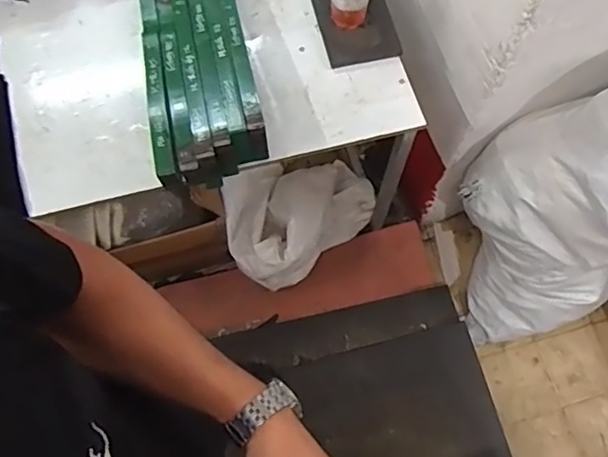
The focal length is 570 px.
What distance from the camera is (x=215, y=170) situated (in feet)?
3.456

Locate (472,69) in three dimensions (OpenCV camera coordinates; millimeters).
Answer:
(365, -344, 1213)

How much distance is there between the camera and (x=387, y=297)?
5.518ft

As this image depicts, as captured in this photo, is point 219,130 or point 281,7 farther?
point 281,7

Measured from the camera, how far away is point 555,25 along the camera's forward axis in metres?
1.030

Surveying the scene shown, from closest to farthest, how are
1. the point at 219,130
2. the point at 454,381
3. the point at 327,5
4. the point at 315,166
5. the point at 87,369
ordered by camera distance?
the point at 87,369 < the point at 219,130 < the point at 327,5 < the point at 454,381 < the point at 315,166

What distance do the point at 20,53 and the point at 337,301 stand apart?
1.018 meters

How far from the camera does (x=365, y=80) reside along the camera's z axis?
119.7cm

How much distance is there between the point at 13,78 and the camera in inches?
47.29

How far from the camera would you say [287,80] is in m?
1.212

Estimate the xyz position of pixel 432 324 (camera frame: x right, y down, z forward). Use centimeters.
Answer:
(37.1, 27.9, 162.9)

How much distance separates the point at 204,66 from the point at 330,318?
84.1 cm

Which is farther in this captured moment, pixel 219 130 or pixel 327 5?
pixel 327 5

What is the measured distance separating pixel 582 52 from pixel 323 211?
77.7cm

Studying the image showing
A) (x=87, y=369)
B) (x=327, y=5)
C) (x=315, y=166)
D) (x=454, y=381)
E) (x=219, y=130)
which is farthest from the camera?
(x=315, y=166)

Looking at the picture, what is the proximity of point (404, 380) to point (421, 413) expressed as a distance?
95 millimetres

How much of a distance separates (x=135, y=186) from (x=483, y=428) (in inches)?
42.78

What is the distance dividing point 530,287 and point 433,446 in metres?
0.514

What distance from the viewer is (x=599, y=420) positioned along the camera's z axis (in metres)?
1.639

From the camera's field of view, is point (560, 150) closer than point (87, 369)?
No

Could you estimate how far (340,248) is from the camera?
5.721 feet

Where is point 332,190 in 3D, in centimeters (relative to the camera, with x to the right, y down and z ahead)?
(8.7, -11.2, 169.2)

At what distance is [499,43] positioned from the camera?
1062 mm
